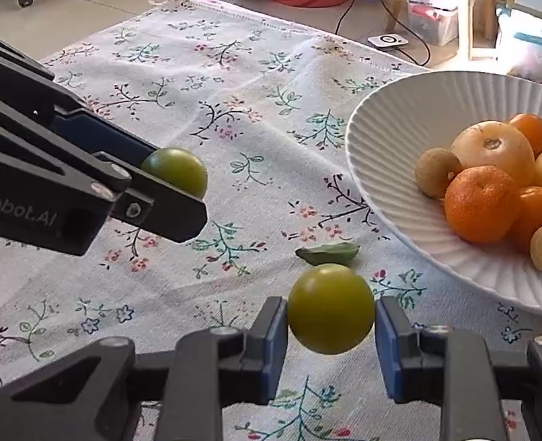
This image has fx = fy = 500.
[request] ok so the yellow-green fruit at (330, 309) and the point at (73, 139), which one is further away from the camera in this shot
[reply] point at (73, 139)
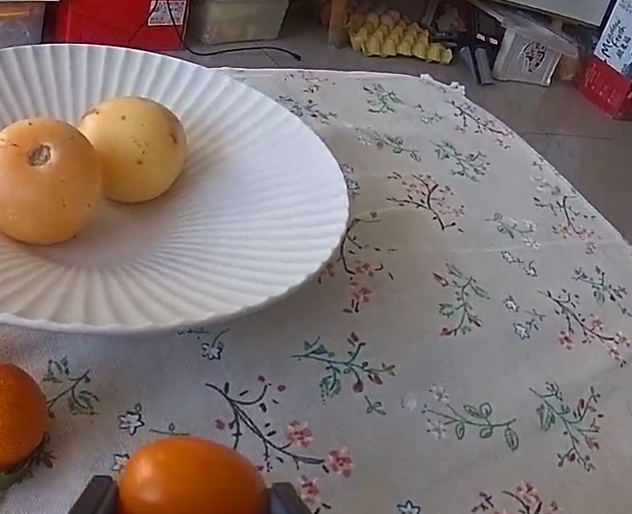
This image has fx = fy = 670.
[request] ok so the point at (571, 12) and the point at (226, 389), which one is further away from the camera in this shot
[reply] point at (571, 12)
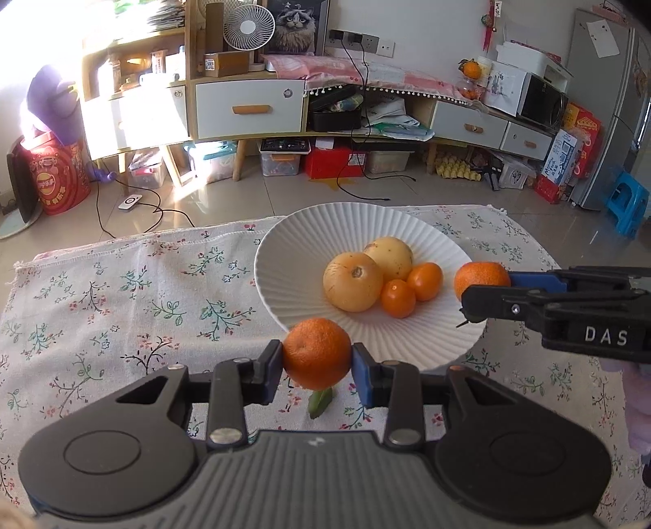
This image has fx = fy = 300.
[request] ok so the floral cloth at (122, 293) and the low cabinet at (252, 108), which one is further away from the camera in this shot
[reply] low cabinet
